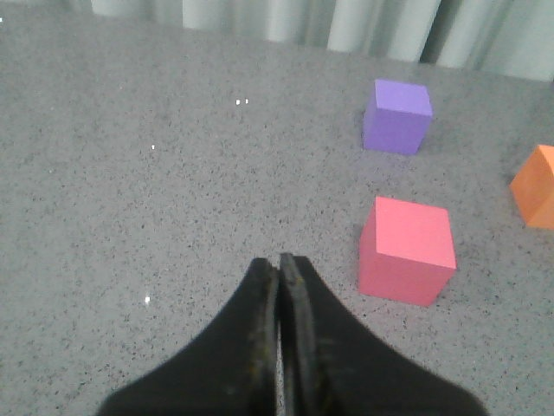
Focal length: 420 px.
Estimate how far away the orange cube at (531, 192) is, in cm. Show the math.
Real size ≈ 7.4 cm
Edges: (531, 153), (531, 226)
Size in pixels = 226 − 153 = 73 px
Depth = focal length × real size ÷ size in pixels = 420 × 7.4 ÷ 73 = 42.6 cm
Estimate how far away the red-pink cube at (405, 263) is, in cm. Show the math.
Real size ≈ 8.2 cm
Edges: (399, 300), (417, 203)
Size in pixels = √((417 − 399)² + (300 − 203)²) = 99 px
Depth = focal length × real size ÷ size in pixels = 420 × 8.2 ÷ 99 = 34.8 cm
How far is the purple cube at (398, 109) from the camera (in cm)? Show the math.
Real size ≈ 8.0 cm
Edges: (392, 151), (403, 83)
Size in pixels = √((403 − 392)² + (151 − 83)²) = 69 px
Depth = focal length × real size ÷ size in pixels = 420 × 8.0 ÷ 69 = 48.7 cm
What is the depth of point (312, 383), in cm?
7.2
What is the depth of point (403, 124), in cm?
46.8
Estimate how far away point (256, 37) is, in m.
0.684
